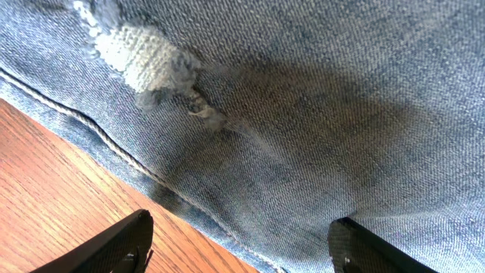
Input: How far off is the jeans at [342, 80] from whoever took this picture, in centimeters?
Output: 6
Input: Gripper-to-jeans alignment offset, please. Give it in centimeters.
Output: right: 3, up: 6
